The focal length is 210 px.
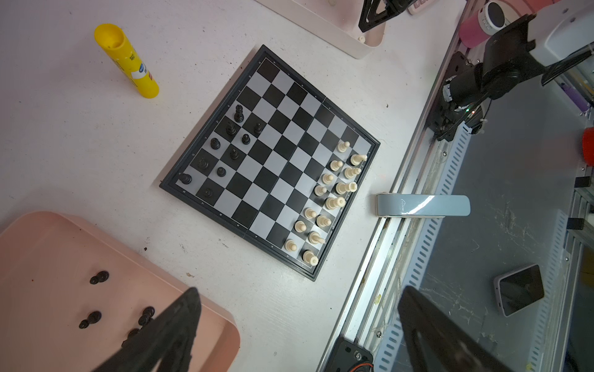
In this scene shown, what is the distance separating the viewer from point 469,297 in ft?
1.379

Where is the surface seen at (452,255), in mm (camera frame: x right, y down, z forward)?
(309, 136, 419)

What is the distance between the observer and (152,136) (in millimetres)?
287

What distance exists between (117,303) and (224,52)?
0.354m

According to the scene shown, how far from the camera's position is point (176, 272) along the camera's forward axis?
0.919 feet

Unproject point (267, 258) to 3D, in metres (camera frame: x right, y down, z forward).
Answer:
(-0.048, 0.107, 0.317)

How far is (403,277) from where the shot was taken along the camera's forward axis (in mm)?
382

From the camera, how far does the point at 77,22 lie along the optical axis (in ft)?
0.899

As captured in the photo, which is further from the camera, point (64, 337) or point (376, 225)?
point (376, 225)

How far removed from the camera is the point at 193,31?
12.43 inches

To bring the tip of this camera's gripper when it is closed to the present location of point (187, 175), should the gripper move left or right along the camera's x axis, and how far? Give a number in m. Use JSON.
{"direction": "left", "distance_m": 0.145}

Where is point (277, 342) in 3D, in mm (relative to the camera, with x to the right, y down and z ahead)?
(-33, 222, 310)

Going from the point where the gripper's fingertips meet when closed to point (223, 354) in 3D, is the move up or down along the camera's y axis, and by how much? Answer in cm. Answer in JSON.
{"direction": "down", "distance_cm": 15.8}

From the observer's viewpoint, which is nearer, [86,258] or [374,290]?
[86,258]

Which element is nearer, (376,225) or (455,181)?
(376,225)

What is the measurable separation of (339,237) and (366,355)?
18.4cm

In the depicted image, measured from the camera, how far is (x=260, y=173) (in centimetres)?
30.4

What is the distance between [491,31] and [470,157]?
0.255 meters

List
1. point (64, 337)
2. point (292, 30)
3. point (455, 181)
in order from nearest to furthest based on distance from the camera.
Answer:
point (64, 337) < point (292, 30) < point (455, 181)

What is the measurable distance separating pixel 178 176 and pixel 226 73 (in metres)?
0.167

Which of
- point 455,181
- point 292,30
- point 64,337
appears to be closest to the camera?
point 64,337

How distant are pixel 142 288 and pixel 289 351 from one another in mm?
222

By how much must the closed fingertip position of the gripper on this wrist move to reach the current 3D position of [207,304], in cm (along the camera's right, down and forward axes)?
(-11.5, 9.3, 16.9)

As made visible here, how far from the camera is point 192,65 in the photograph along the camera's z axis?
1.020 ft

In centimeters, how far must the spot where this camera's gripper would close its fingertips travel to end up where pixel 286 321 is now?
26.7

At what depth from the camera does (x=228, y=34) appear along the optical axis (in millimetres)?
331

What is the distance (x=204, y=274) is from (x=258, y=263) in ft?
0.248
